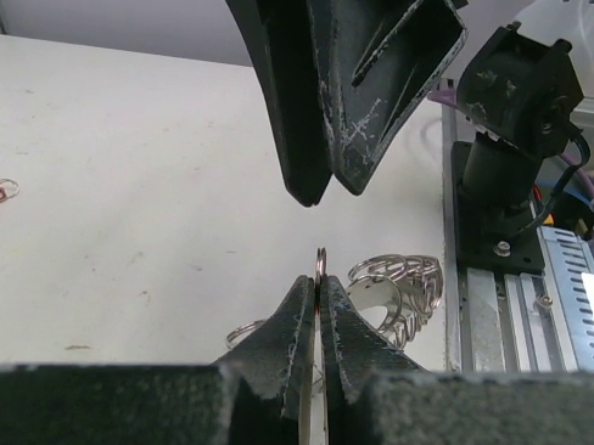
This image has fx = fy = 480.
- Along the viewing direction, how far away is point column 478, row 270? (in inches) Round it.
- The distance from the camera to point column 478, row 270 is 15 in.
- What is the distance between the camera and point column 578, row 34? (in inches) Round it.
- Relative to the camera, point column 578, row 34 sits at a depth of 13 in.
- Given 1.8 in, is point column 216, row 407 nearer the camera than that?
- yes
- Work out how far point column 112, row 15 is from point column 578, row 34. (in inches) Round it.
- The 3D distance between point column 112, row 15 and point column 578, row 34 comes to 26 in.
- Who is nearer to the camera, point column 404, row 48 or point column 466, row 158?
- Of point column 404, row 48 and point column 466, row 158, the camera is closer to point column 404, row 48.
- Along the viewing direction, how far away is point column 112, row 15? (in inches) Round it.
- The camera sees point column 112, row 15 at a depth of 29 in.
